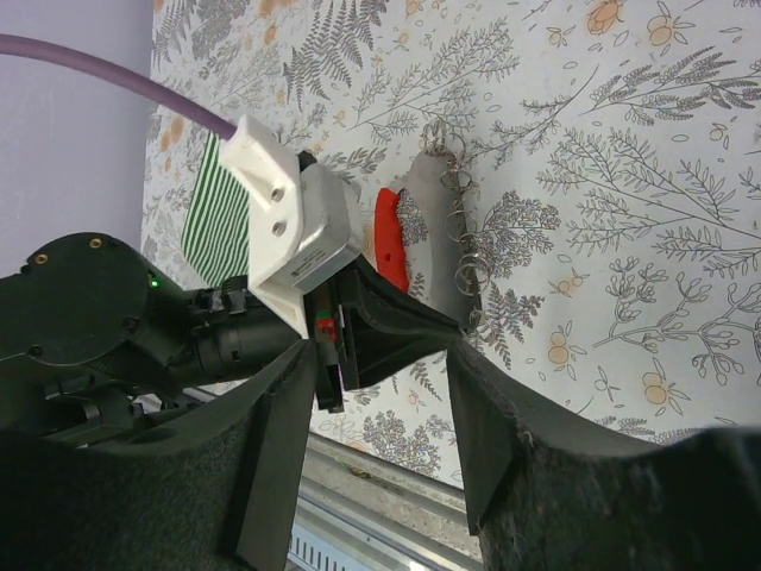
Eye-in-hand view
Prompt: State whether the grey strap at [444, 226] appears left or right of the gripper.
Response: Right

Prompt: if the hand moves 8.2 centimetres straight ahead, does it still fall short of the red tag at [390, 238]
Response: Yep

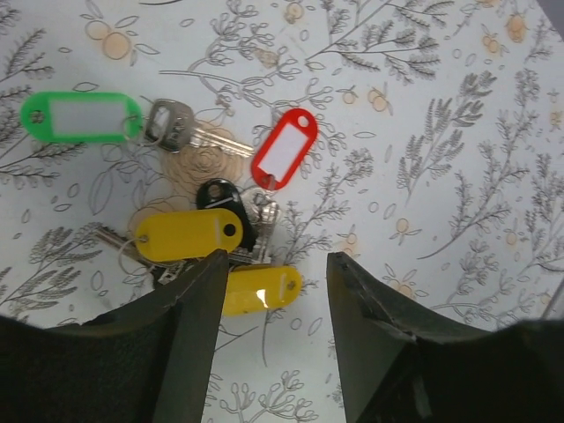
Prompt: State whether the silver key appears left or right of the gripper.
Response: Left

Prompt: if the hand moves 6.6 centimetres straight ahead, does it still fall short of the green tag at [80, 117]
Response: Nope

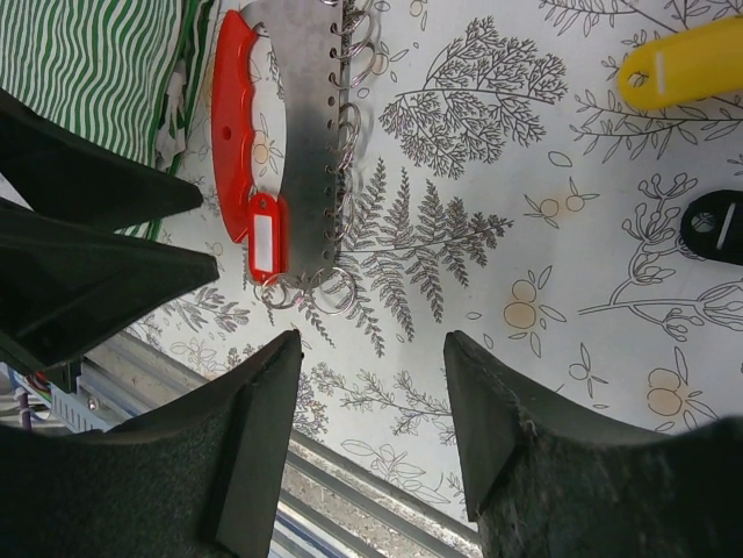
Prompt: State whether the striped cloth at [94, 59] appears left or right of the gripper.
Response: Left

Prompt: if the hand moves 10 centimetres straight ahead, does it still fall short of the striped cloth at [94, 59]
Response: Yep

